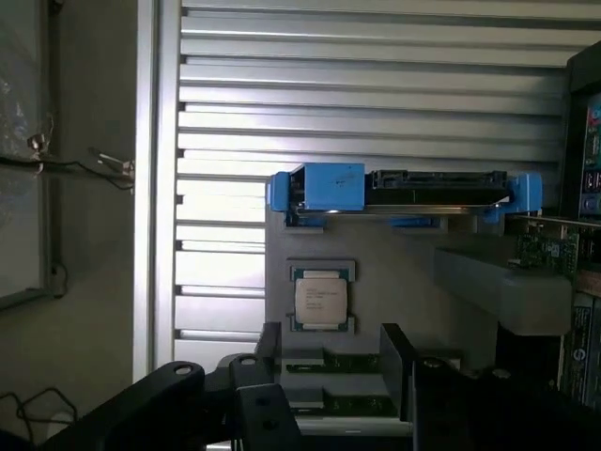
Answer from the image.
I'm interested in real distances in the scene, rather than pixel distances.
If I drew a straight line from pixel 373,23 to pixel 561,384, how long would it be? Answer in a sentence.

The vector from pixel 373,23 to pixel 561,384 has a length of 0.307 meters.

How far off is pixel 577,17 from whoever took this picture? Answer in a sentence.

The distance between the lens and pixel 577,17 is 0.303 meters.

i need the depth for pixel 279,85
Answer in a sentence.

The depth of pixel 279,85 is 0.314 meters.

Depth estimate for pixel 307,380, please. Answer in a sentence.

Seen from the camera, pixel 307,380 lies at a depth of 0.314 meters.

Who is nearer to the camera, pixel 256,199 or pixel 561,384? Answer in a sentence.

Between pixel 256,199 and pixel 561,384, the one that comes first in depth is pixel 561,384.

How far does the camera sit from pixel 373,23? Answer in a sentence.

The depth at pixel 373,23 is 0.309 meters.

